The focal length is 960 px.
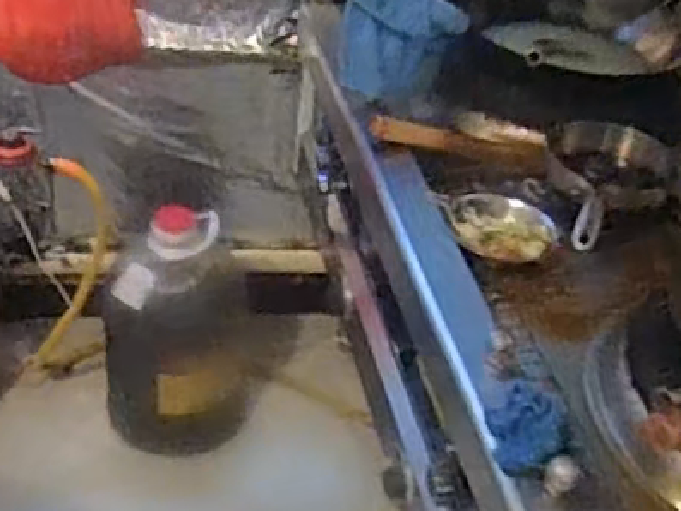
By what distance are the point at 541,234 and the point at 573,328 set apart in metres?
0.136

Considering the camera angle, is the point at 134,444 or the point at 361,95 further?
the point at 134,444

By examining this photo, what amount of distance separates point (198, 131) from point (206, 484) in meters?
0.704

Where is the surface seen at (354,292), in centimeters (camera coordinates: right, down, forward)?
(2.1, 5.7, 148.7)

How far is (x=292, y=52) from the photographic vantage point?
6.053 ft

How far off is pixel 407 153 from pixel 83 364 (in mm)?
1055

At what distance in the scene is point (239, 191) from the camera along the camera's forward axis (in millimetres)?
2060

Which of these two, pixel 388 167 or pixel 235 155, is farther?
pixel 235 155

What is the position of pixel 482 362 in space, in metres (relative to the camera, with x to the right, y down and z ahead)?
(0.147, 0.111, 0.996)

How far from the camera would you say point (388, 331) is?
1.362 metres

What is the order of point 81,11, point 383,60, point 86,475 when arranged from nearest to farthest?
point 383,60 < point 81,11 < point 86,475

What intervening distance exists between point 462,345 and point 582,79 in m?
0.677

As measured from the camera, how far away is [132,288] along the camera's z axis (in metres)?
1.712

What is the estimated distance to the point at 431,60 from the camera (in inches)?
59.12

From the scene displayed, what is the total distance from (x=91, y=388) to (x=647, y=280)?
1.213m

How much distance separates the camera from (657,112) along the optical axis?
1544 millimetres

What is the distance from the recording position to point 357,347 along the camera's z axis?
1471 millimetres

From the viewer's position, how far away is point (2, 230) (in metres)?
1.975

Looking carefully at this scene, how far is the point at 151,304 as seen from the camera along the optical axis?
5.641 ft

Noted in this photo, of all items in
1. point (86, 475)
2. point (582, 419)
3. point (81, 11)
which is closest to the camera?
point (582, 419)

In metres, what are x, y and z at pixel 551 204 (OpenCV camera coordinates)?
(0.297, -0.071, 1.360)

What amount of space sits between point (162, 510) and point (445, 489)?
84.8cm
